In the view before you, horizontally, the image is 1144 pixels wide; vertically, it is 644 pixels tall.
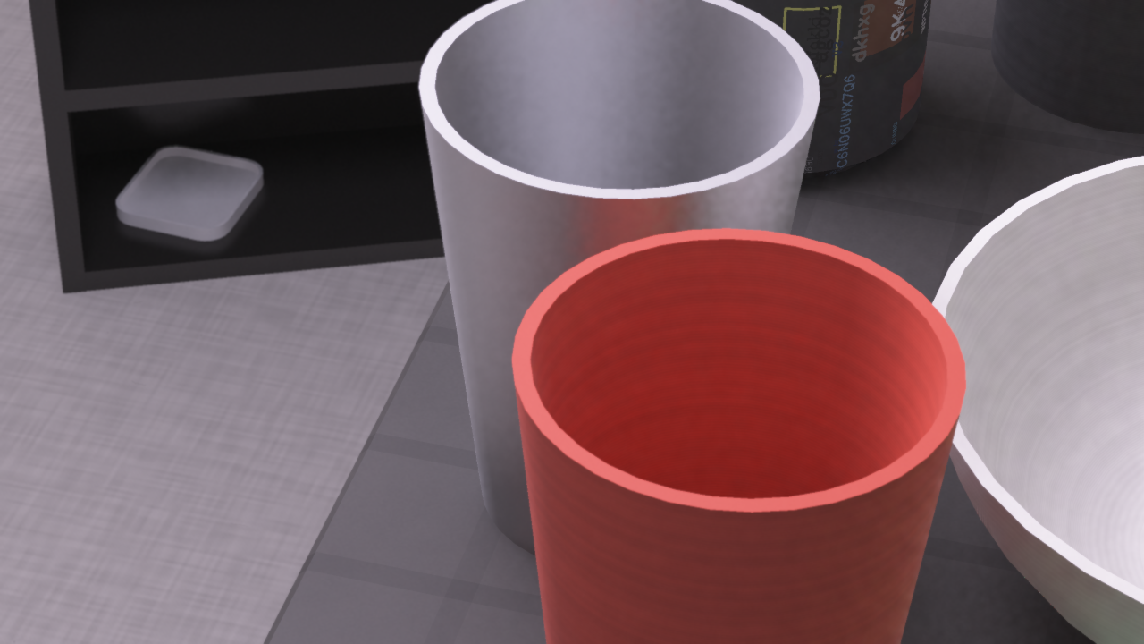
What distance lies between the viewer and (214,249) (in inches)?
83.57

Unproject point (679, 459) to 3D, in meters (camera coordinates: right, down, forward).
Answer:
(0.020, 0.025, 0.520)

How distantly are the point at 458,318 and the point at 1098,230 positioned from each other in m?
0.148

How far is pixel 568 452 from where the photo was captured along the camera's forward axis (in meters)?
0.451

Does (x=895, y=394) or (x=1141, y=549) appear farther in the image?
(x=1141, y=549)

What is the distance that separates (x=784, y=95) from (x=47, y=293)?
159.6 cm

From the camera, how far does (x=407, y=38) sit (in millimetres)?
2063

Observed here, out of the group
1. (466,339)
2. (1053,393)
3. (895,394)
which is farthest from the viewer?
(1053,393)

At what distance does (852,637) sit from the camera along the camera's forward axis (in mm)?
470

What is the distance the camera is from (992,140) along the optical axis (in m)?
0.726

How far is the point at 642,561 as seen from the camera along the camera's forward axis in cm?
45.4

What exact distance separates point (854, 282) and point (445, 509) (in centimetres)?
14.8

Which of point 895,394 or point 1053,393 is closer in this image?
point 895,394

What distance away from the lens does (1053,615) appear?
1.928 feet

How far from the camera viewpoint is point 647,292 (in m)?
0.499

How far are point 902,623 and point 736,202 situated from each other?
9.1cm

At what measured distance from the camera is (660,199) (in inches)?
20.66

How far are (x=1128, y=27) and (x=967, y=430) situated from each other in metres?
0.172

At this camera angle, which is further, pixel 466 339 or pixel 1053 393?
pixel 1053 393

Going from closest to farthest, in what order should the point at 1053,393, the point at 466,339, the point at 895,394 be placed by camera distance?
1. the point at 895,394
2. the point at 466,339
3. the point at 1053,393

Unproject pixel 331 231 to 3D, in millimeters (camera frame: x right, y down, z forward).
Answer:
(-181, -68, 2144)

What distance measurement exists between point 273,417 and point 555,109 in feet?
4.664

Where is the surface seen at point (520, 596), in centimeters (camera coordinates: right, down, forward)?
(-1.1, 5.7, 59.0)
